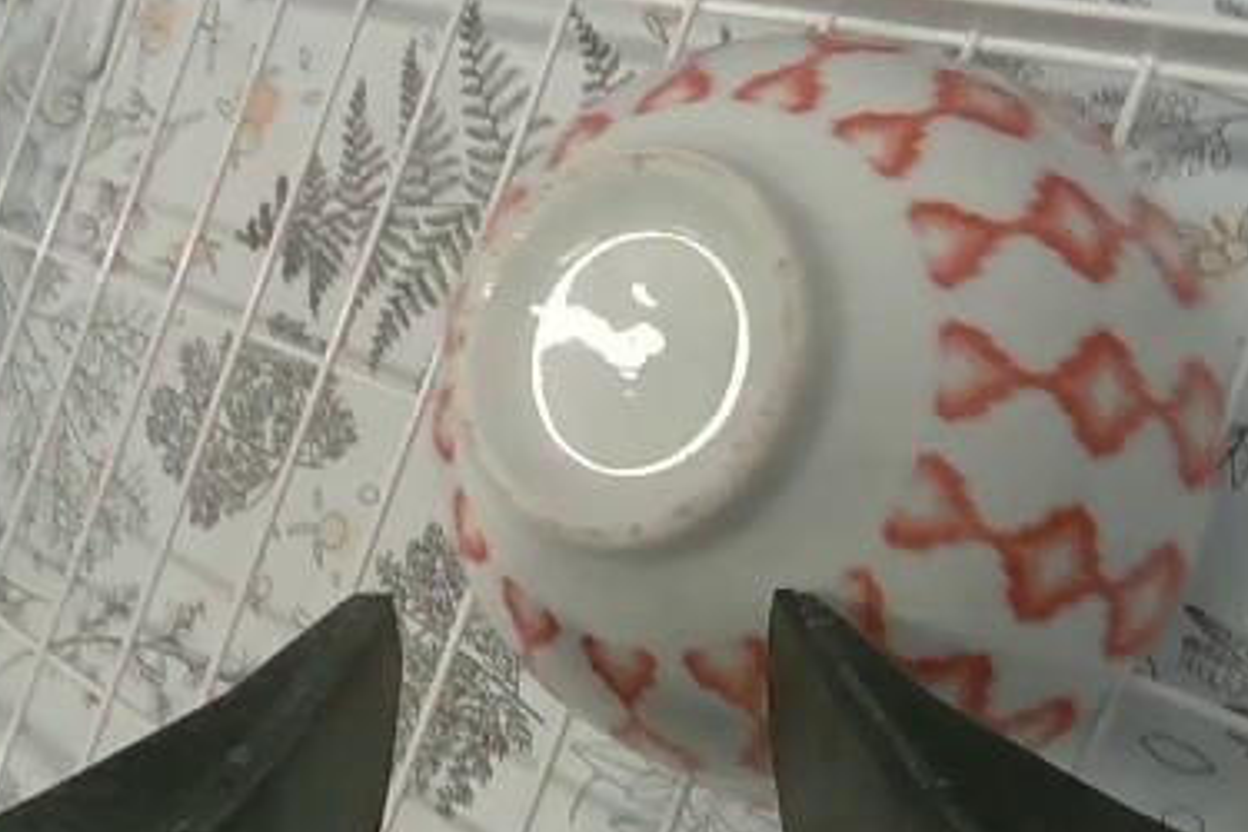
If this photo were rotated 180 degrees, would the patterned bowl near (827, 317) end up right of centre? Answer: no
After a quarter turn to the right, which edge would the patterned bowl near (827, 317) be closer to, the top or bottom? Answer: bottom
